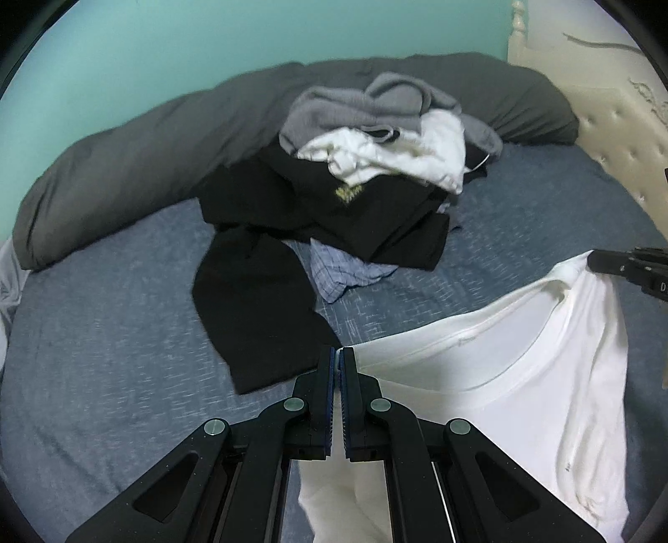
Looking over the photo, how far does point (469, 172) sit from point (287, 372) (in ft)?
1.61

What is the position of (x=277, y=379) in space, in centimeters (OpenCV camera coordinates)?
(-5.4, 8.8, 22.5)

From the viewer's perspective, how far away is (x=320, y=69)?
1.398 ft

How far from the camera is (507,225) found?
13.50 inches

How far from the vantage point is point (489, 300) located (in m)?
0.27

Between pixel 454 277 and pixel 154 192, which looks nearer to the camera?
pixel 454 277

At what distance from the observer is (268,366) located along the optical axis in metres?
0.22

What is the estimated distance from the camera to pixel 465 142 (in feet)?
1.37

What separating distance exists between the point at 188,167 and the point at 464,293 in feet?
1.52

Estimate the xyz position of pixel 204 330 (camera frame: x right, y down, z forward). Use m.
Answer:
(-0.147, 0.051, 0.260)

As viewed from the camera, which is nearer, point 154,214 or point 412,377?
point 412,377

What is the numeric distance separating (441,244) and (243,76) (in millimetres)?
539

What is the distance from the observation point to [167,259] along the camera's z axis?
328 mm

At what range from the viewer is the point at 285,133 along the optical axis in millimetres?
337

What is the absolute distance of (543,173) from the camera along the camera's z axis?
435mm

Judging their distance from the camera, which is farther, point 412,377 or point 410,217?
point 410,217

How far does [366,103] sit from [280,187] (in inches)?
7.09
